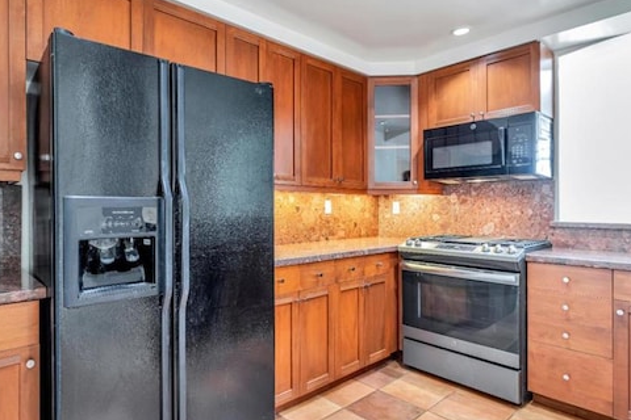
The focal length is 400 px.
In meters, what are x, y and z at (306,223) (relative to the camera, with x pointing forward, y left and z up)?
(3.30, 0.08, -0.11)

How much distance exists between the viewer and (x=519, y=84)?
9.64ft

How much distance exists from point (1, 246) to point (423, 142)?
291 centimetres

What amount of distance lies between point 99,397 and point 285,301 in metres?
1.10

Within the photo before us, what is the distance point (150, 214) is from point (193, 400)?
33.1 inches

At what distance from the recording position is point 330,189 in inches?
124

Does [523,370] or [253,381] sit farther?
[523,370]

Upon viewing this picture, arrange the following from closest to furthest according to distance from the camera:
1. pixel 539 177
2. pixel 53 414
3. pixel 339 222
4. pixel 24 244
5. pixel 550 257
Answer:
pixel 53 414
pixel 24 244
pixel 550 257
pixel 539 177
pixel 339 222

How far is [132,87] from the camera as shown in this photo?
59.8 inches

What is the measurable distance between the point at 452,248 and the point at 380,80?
1.57 meters

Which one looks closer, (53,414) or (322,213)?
(53,414)

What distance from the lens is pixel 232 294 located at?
1.83 m

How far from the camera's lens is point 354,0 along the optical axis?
2472 millimetres

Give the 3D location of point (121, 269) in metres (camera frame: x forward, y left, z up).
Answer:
(1.52, 0.77, -0.24)

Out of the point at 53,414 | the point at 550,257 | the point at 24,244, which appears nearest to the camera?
the point at 53,414

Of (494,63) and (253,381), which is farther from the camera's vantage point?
(494,63)

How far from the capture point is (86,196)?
4.59 feet

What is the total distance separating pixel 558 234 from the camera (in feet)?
9.98

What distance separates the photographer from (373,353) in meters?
2.98

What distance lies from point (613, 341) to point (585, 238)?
0.83 metres

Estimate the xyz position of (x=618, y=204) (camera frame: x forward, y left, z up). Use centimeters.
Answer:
(284, -198, 4)

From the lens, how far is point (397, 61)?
349 cm

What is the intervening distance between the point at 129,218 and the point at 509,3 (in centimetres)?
255
